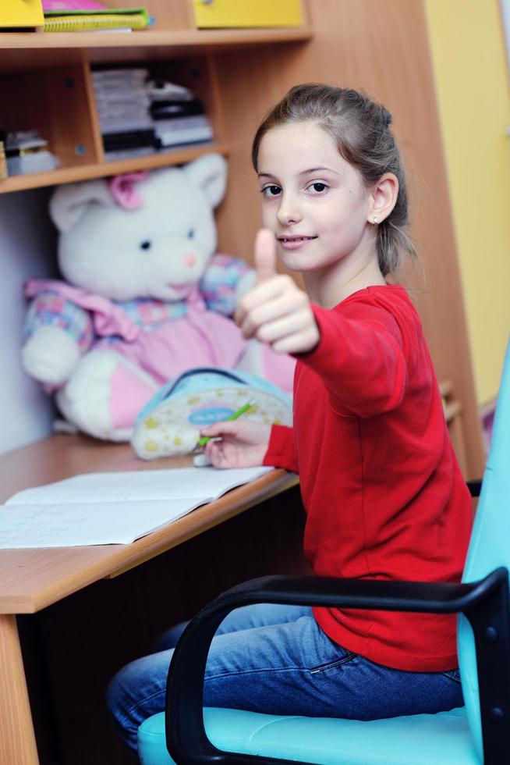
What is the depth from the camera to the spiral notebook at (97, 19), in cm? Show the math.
Opposite edges: (44, 22), (152, 19)
Actual span parallel to the image plane ≈ 13.8 cm
Apparent span = √((152 - 44)² + (22 - 19)²) = 108 px
Focal length ≈ 2010 px
Depth = focal length · actual span / apparent span = 2010 · 13.8 / 108 = 256.8 cm
